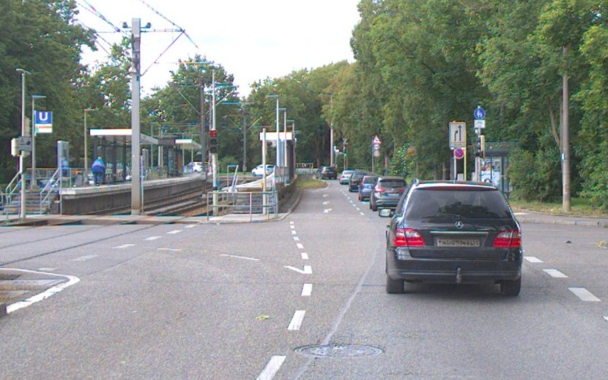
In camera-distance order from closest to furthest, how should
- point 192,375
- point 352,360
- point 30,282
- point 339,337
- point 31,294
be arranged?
point 192,375 → point 352,360 → point 339,337 → point 31,294 → point 30,282

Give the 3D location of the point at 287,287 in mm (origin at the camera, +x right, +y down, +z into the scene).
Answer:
(-218, 1293, 15059)

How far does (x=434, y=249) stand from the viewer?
42.5 ft

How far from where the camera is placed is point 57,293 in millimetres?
14157

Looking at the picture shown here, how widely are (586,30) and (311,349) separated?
30567 millimetres

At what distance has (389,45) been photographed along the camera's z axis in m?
65.3

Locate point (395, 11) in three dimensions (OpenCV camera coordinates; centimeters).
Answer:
(568, -1060, 6646)

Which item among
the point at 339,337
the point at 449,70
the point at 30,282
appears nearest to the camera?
the point at 339,337

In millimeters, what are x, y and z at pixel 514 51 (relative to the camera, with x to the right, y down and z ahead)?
(8780, -5538, 44291)

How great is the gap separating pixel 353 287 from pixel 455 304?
226cm

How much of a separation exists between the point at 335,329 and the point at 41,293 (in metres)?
4.80

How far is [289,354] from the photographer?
9556 mm

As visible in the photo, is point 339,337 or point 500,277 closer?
point 339,337

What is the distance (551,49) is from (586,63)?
1477 mm

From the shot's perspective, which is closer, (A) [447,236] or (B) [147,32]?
(A) [447,236]

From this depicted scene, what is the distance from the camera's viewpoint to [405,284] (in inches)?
545

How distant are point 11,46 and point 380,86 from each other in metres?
28.9

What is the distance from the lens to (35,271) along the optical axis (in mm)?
17077

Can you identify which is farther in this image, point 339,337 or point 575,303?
point 575,303

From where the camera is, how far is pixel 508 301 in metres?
13.6

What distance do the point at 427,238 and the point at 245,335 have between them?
3134 mm

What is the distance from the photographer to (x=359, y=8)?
69414 mm

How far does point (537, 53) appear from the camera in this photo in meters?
40.7
